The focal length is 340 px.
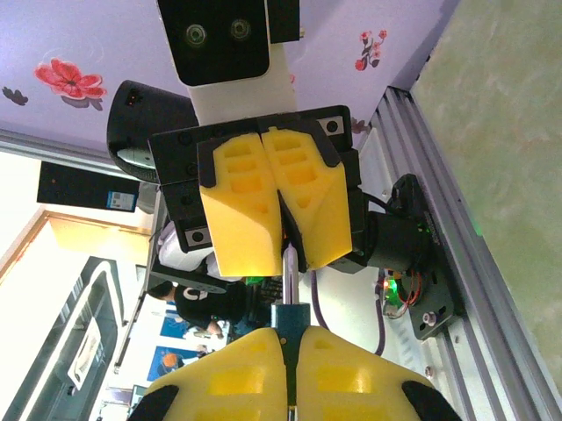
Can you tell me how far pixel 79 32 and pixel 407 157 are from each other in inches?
21.57

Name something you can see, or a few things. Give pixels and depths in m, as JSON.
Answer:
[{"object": "black box", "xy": [83, 187], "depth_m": 0.855}]

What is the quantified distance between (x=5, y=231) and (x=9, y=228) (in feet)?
0.112

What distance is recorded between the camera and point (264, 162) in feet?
0.413

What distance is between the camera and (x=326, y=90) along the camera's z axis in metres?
0.597

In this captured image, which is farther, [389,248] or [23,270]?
[23,270]

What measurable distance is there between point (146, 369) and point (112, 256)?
1198 mm

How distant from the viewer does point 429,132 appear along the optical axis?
44.9 centimetres

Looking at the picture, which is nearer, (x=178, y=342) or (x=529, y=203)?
(x=529, y=203)

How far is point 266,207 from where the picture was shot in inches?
4.13

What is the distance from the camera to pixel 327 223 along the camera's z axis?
0.106 meters

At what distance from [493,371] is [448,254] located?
116 millimetres

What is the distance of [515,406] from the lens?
0.241 m

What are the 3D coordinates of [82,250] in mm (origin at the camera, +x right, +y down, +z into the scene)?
(-2077, 407, 3514)

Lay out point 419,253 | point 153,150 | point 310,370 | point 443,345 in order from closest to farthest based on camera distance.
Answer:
point 310,370
point 153,150
point 443,345
point 419,253

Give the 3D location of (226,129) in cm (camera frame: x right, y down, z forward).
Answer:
(-2.6, -3.8, 15.9)

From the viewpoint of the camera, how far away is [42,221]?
321.7 centimetres

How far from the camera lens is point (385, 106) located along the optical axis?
0.579 meters
